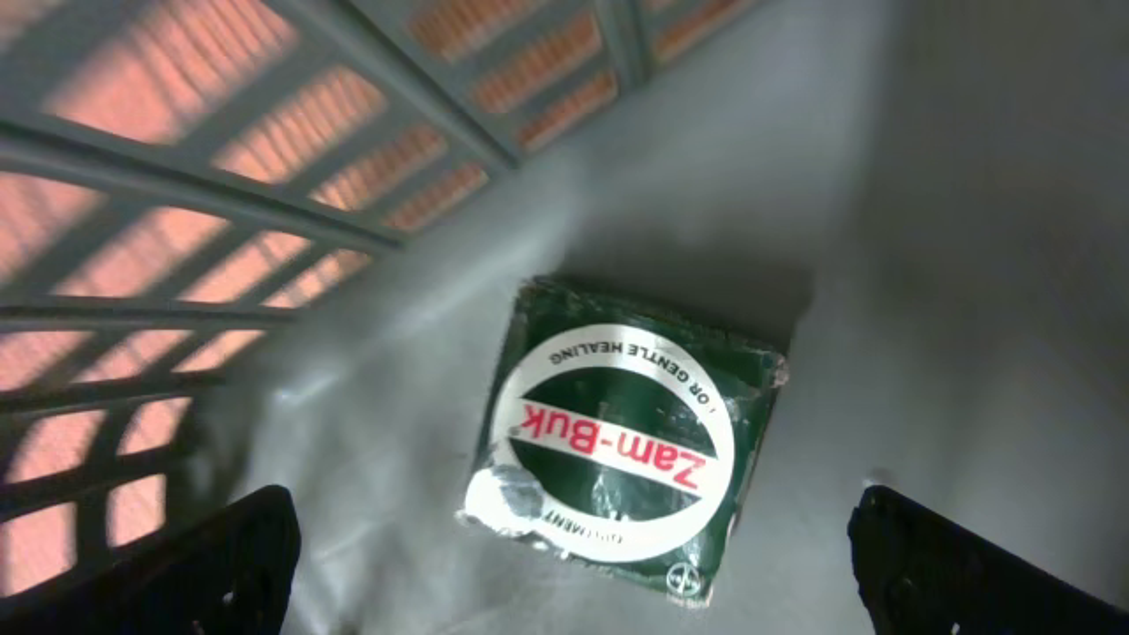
The real width of the green packet is roughly 0.063 m.
The estimated depth of the green packet from the camera is 0.134 m.
